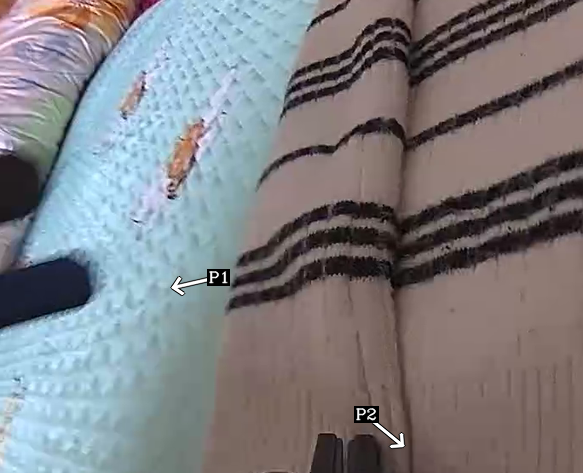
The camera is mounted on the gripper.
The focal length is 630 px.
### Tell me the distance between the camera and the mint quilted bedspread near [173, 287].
35.9 centimeters

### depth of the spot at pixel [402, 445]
13.5 centimeters

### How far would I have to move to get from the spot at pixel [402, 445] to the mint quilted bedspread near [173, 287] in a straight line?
24.3 centimeters

